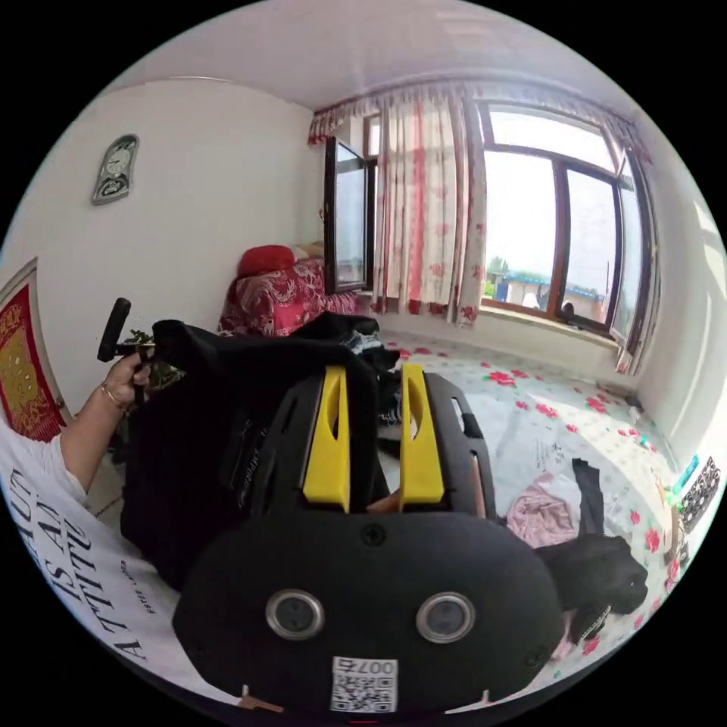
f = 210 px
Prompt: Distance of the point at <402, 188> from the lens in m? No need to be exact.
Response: Around 1.6 m.

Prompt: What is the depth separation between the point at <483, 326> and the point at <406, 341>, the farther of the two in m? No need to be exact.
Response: Around 0.3 m.

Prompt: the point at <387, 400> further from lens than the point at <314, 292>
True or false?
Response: False.

